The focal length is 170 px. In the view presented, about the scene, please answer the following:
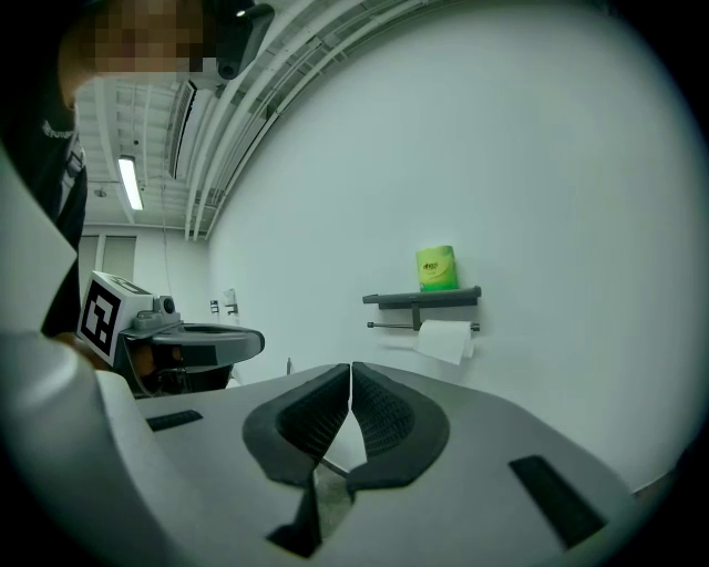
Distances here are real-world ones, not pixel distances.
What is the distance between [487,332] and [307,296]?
690 mm

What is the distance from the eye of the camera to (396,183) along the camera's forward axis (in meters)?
0.49

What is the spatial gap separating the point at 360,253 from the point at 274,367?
99.9cm

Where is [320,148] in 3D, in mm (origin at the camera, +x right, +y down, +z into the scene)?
(-157, -665, 711)

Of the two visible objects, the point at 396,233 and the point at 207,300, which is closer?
the point at 396,233

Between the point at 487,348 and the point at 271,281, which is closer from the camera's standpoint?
the point at 487,348

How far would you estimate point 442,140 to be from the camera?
1.264 ft

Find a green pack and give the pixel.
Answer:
(435, 268)

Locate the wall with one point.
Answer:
[554, 199]

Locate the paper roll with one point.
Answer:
[445,341]

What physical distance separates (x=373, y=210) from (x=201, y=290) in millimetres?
3900

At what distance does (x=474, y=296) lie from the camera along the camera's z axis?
0.30 m

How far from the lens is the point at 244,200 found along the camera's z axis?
4.577 feet

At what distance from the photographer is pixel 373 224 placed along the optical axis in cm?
54.3

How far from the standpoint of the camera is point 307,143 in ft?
2.58

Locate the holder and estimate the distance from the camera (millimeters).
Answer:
(421, 298), 359 millimeters

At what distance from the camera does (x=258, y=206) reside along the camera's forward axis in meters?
1.14

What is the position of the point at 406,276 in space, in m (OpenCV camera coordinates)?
(0.159, -0.012, 0.478)

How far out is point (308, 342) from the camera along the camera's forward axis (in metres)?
0.77

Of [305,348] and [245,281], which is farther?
[245,281]

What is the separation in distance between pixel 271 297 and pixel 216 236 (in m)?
2.34
